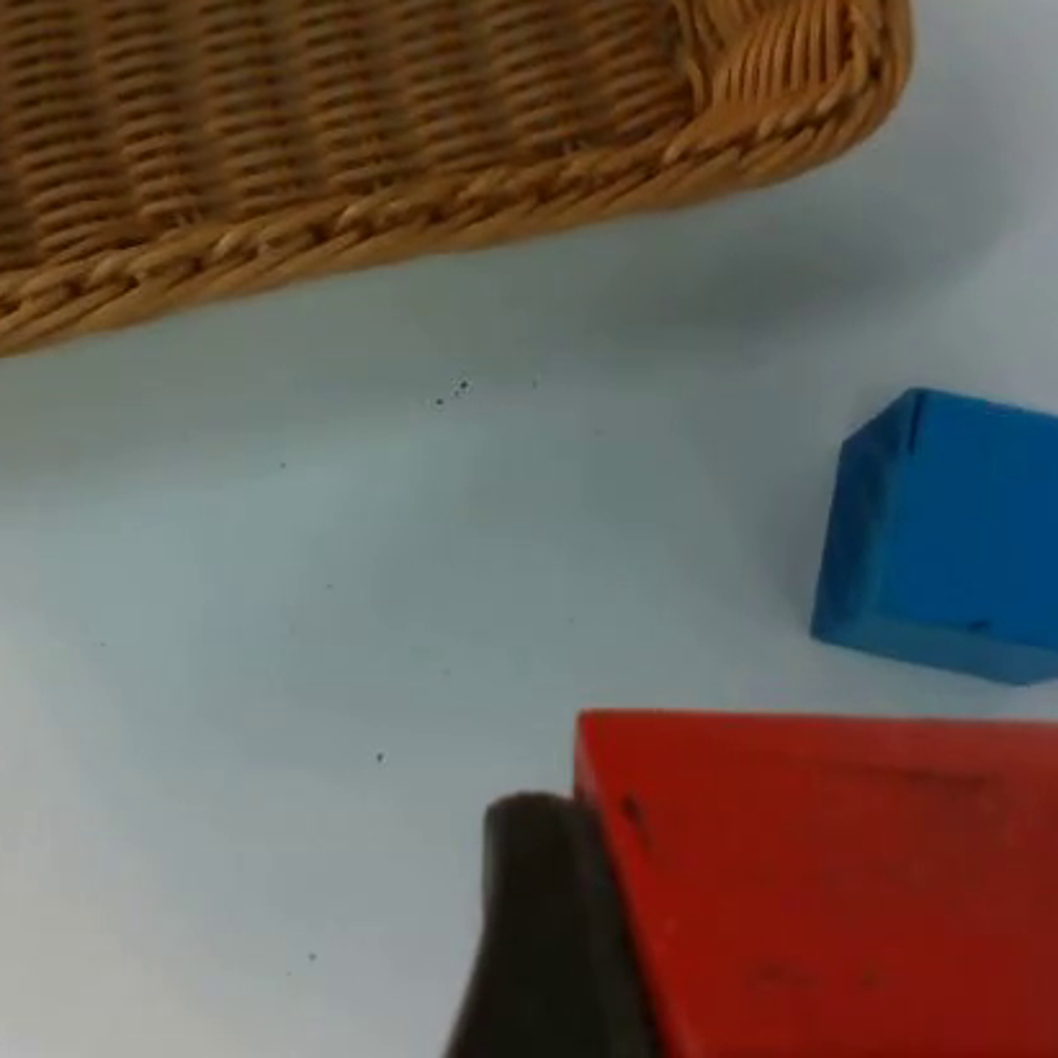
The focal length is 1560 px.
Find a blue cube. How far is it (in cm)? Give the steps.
Pixel: (976, 536)
Edge pixels: (956, 670), (1011, 408)
Apparent size = √((1011 - 956)² + (670 - 408)²) = 268 px
True size ≈ 6.0 cm
Distance from the camera = focal length × true size / apparent size = 1560 × 6.0 / 268 = 34.9 cm
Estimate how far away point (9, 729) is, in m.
0.364
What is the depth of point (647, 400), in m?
0.378
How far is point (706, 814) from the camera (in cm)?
10.5
